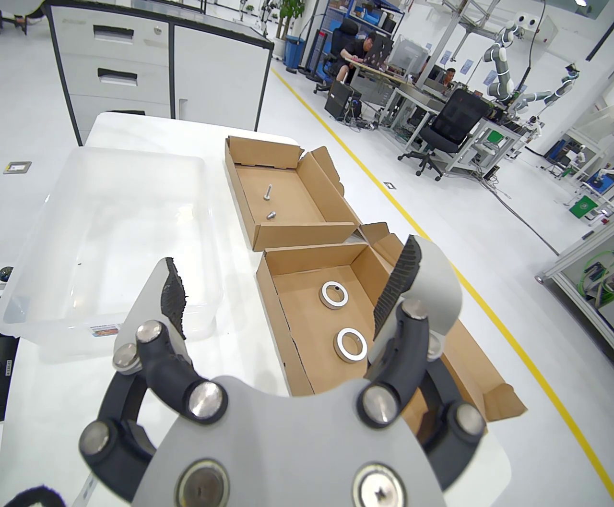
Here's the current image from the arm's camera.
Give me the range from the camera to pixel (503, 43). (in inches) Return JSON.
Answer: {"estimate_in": 105.5}
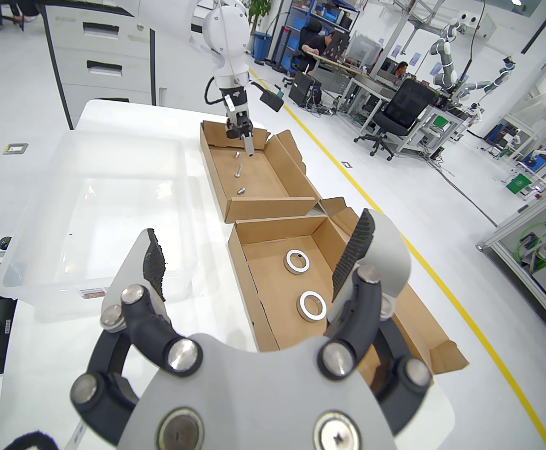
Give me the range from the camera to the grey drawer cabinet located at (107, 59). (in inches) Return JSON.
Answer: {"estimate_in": 30.8}
